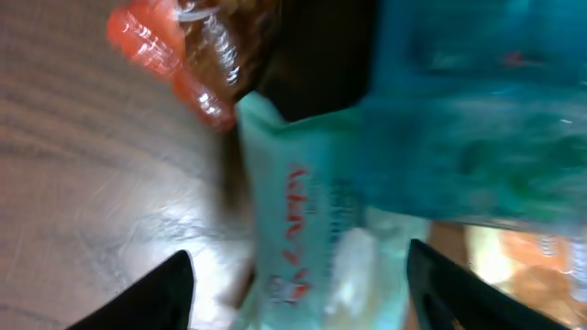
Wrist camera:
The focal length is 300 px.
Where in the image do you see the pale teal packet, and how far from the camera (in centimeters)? 312,220, 10.0 centimetres
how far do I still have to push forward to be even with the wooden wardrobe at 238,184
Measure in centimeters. Not in the image.
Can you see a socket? No.
